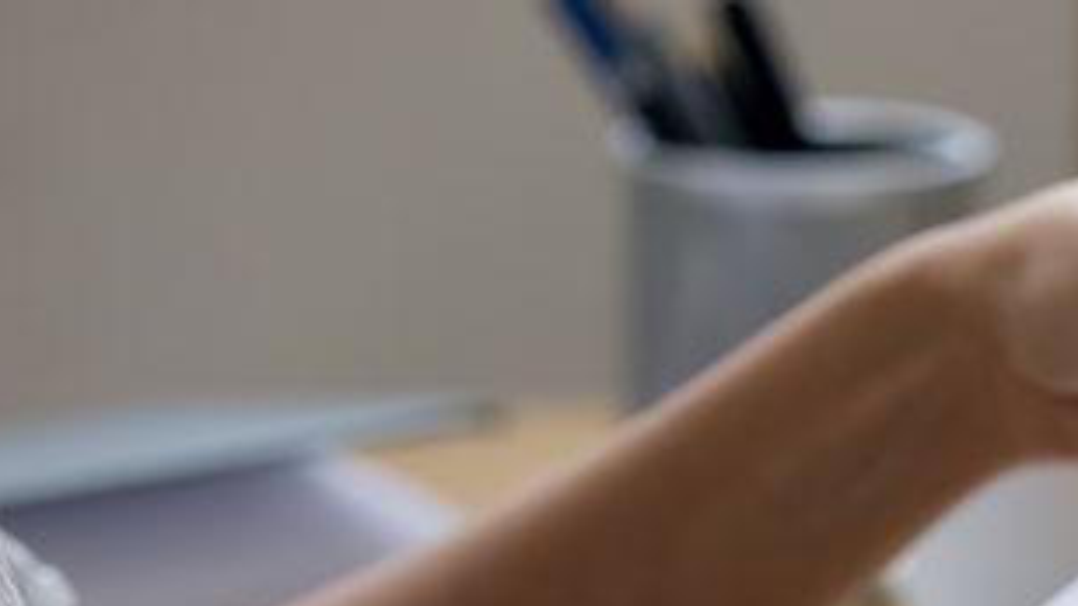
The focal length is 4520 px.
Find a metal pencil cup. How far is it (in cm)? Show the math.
Location: (775, 222)
Opposite edges: (628, 299), (978, 120)
Size in the image = sqrt((978 - 628)**2 + (299 - 120)**2) = 393 px
Real size ~ 9.4 cm
Distance from the camera = focal length * real size / size in the image = 4520 * 9.4 / 393 = 108.1 cm
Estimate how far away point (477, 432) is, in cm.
121.3
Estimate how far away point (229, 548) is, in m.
1.03
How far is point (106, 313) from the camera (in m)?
1.38
